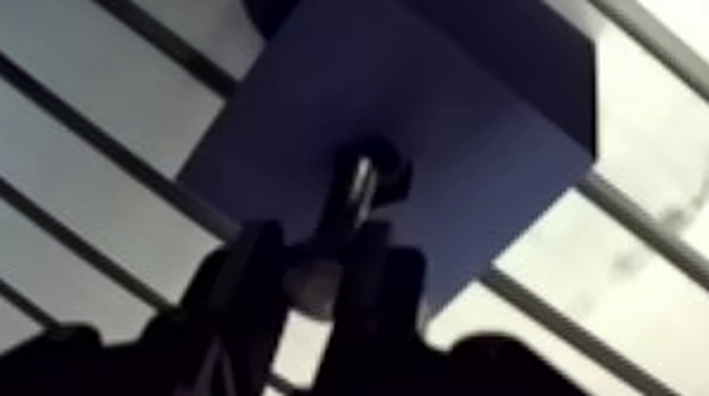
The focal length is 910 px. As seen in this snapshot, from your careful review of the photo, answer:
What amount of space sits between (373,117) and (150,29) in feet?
0.389

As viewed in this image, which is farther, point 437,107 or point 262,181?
point 262,181

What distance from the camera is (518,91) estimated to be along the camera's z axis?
19.6 centimetres

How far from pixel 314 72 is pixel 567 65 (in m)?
0.069

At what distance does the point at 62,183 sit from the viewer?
0.329m

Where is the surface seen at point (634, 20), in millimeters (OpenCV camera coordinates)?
(82, -53, 255)

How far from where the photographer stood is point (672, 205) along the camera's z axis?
0.276 meters

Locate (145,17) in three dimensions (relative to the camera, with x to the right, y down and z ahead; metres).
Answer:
(-0.070, -0.058, 0.291)

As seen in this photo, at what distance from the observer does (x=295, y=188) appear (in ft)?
0.719

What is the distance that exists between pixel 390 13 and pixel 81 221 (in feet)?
0.624

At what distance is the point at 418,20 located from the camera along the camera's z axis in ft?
0.626

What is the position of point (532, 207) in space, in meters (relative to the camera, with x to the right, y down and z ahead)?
(0.041, 0.002, 0.208)

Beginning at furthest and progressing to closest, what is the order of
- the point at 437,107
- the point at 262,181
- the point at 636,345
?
the point at 636,345 > the point at 262,181 > the point at 437,107

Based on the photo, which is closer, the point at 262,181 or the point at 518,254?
the point at 262,181

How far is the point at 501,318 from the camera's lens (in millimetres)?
316

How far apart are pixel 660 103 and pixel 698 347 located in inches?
3.88

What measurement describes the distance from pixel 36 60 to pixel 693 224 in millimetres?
229

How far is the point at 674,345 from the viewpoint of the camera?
1.004 ft

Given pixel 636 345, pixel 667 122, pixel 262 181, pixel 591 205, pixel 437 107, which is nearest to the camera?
pixel 437 107

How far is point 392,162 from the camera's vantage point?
0.685ft

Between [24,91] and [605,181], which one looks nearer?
[605,181]

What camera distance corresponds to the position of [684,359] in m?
0.309

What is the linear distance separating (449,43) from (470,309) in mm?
145
